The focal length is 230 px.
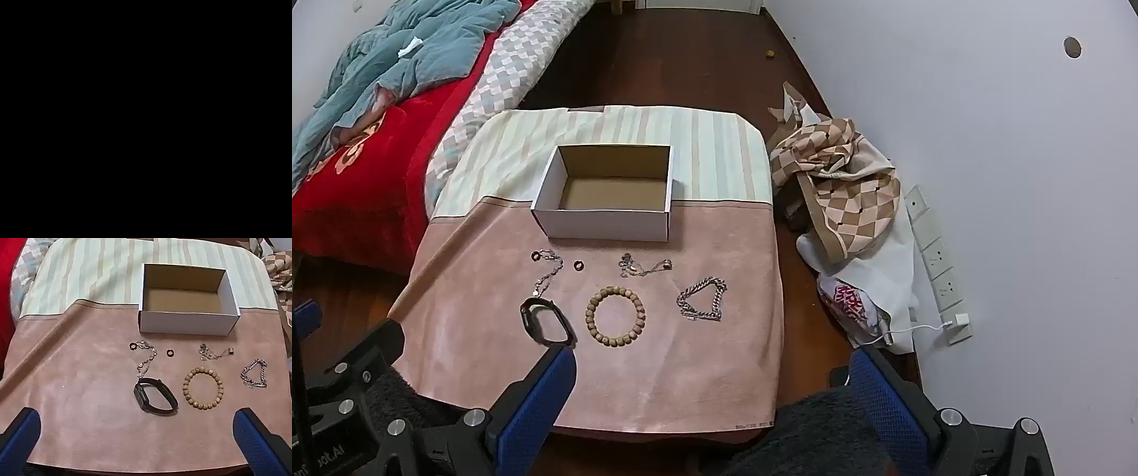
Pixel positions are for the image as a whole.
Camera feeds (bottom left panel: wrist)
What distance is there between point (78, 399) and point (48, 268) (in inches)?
12.97

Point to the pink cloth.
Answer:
(77, 406)

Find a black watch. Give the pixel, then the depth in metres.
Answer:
(156, 397), 0.391 metres

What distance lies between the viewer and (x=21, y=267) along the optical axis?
1.544 ft

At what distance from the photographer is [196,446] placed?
356mm

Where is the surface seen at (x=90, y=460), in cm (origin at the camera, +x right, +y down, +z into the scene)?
(-8.6, 16.5, 33.9)

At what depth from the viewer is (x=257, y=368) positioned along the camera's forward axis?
0.420 metres

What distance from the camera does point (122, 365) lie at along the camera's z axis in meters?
0.412

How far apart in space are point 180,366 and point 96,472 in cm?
23.3

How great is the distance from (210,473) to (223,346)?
0.774 ft

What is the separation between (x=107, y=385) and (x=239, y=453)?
257 millimetres

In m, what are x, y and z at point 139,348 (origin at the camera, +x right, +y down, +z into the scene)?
(-0.011, -0.015, 0.428)

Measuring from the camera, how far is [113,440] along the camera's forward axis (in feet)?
1.168

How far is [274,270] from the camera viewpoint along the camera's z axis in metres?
0.775

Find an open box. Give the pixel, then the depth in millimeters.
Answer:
[188,322], 409 millimeters

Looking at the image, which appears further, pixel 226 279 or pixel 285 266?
pixel 285 266

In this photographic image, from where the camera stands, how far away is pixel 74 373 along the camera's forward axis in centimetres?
40.0

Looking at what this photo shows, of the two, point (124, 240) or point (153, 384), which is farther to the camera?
point (124, 240)

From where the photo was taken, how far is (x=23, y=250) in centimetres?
49.1

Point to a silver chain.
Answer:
(254, 374)

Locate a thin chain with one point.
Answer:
[146,364]

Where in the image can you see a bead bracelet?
(203, 389)

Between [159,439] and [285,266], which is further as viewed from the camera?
[285,266]
